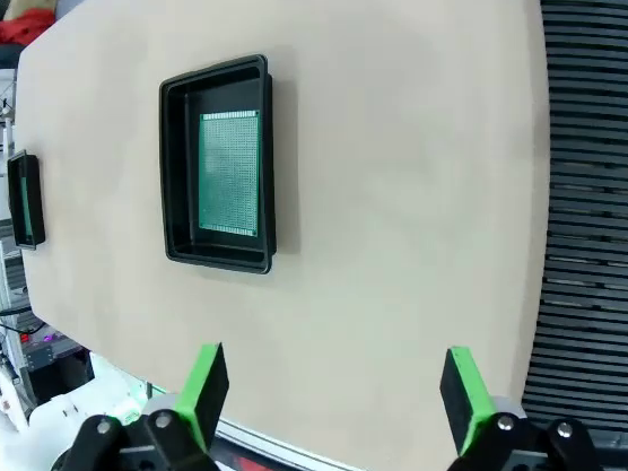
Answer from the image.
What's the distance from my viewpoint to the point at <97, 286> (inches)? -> 22.3 in
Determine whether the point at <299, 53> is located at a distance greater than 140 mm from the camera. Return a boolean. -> true
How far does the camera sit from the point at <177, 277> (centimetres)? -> 45.6 cm
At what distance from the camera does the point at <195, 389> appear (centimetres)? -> 10.7 cm
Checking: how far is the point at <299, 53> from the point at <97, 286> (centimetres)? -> 46.4 cm
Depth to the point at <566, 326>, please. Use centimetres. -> 23.9 cm
